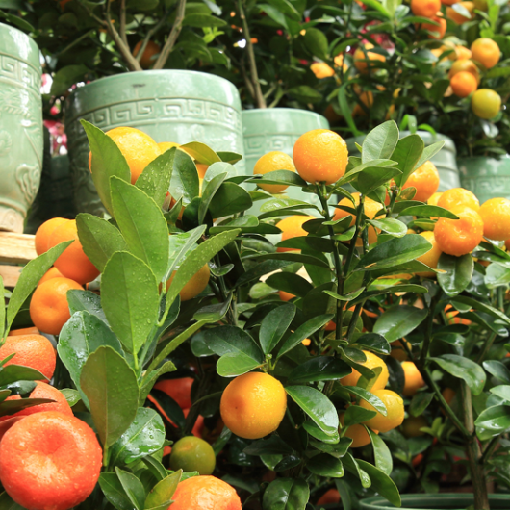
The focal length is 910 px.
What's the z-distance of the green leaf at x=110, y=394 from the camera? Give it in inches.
22.9 inches
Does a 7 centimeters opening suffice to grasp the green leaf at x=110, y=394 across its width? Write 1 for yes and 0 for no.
1
